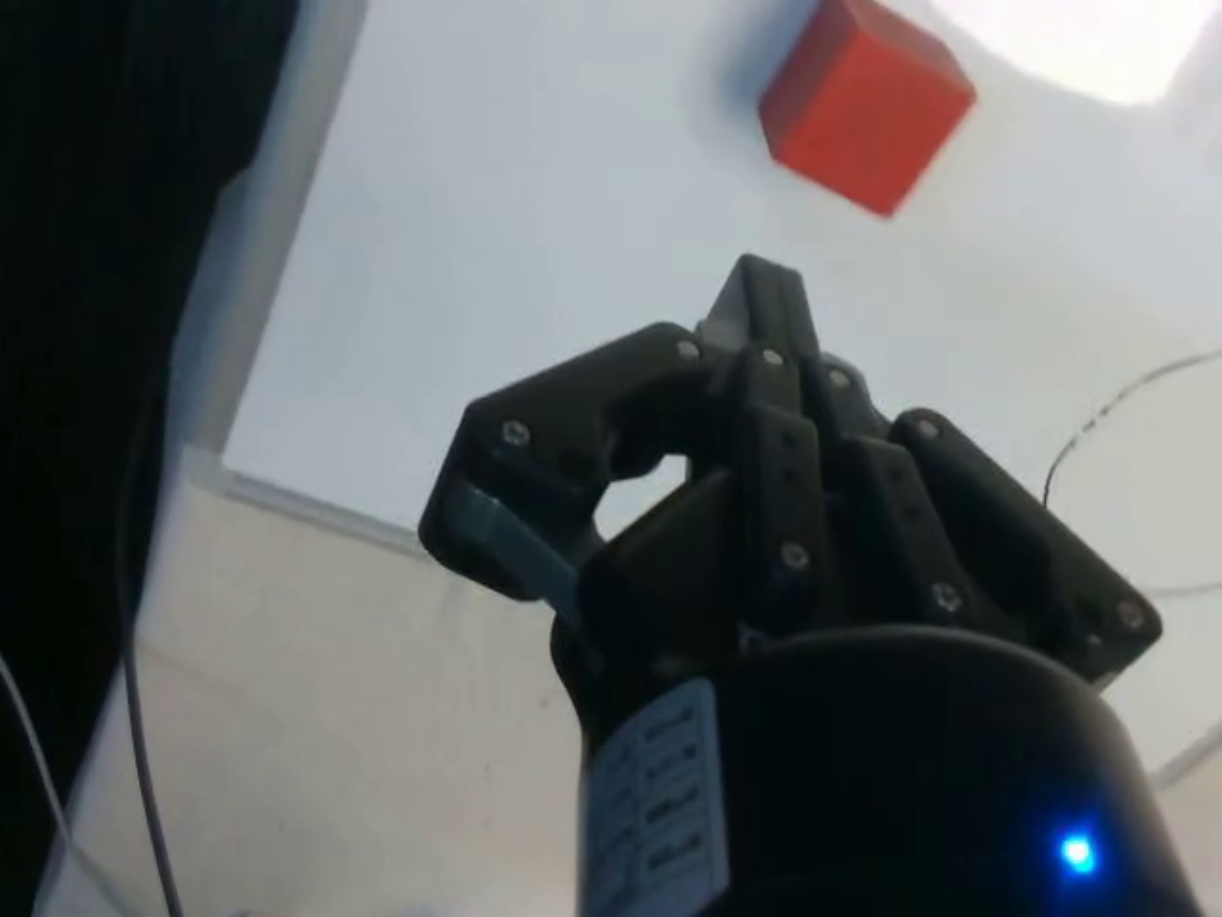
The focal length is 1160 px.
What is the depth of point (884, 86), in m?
0.374
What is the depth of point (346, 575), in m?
0.604
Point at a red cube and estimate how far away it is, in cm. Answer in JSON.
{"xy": [871, 94], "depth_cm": 37.6}
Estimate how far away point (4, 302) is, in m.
1.331
